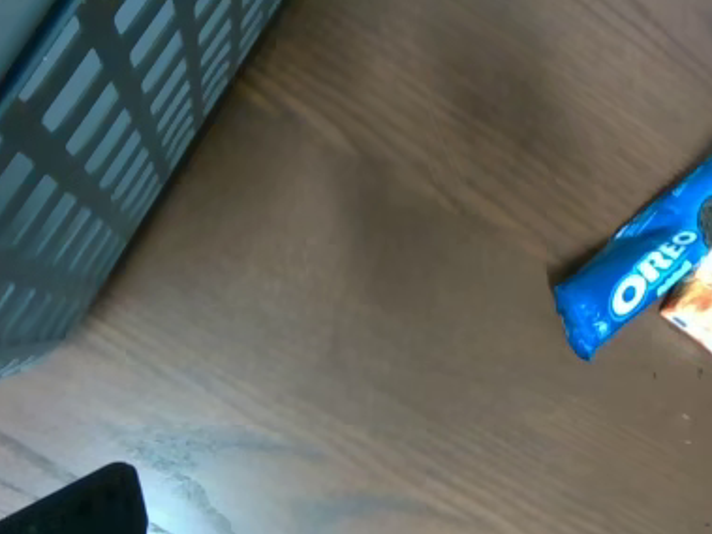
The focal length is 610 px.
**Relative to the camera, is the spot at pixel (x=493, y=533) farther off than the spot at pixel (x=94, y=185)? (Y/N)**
Y

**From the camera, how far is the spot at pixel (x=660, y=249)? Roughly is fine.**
Estimated at 390 mm.

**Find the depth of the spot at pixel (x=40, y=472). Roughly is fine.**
Approximately 367 mm.

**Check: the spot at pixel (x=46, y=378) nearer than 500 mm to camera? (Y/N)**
Y

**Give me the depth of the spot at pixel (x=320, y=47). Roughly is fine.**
Around 423 mm.

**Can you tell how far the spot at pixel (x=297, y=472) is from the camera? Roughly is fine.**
The spot at pixel (x=297, y=472) sits about 379 mm away.

